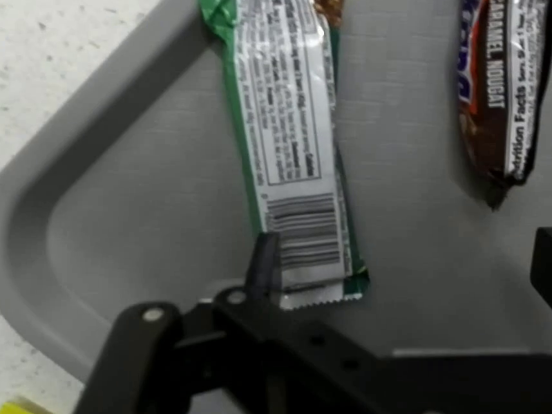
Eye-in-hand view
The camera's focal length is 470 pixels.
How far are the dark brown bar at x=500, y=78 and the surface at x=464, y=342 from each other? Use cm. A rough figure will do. 13 cm
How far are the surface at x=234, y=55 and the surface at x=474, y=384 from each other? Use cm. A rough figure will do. 12 cm
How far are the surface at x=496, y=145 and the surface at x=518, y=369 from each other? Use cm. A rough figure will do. 10 cm
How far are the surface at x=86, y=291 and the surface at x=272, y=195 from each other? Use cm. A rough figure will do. 11 cm
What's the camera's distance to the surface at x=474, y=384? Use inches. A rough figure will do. 3 in
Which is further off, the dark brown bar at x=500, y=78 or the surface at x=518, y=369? The dark brown bar at x=500, y=78
